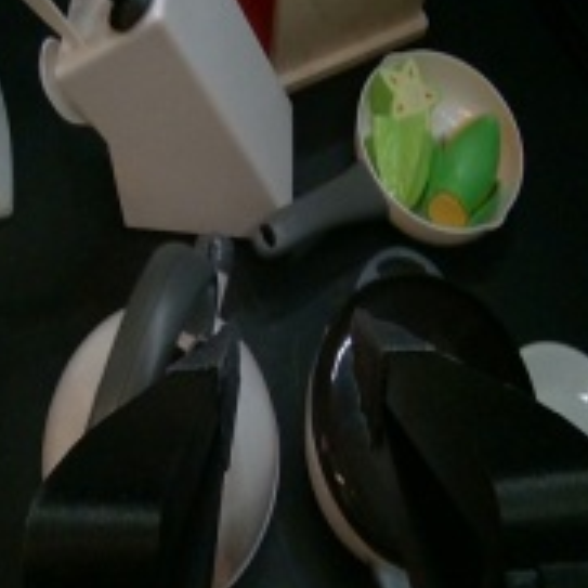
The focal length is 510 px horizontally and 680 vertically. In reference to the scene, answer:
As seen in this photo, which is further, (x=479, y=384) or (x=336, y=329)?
(x=336, y=329)

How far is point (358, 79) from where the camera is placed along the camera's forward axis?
40.3 centimetres

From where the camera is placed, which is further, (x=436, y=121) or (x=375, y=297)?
(x=436, y=121)

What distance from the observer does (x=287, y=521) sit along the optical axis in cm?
27.5

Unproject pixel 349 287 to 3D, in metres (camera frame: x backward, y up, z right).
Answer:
(-0.334, 0.003, 0.036)

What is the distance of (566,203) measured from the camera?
384mm

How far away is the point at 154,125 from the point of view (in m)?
0.264

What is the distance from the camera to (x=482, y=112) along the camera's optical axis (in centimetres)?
37.6

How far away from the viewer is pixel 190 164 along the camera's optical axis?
0.285m

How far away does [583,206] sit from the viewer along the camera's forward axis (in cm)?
38.4

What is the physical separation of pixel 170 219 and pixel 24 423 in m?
0.122

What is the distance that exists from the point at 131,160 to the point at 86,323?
7.9 centimetres

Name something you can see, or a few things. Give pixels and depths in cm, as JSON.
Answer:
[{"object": "green bowl", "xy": [440, 144], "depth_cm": 35.9}, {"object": "block", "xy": [183, 105], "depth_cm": 25.6}]

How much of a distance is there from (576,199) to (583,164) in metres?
0.030

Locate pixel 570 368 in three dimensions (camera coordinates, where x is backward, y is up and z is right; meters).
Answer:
(-0.330, -0.036, 0.175)

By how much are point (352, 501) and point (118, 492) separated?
0.172 meters

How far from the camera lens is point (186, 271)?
0.642 ft

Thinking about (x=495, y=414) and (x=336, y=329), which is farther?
(x=336, y=329)
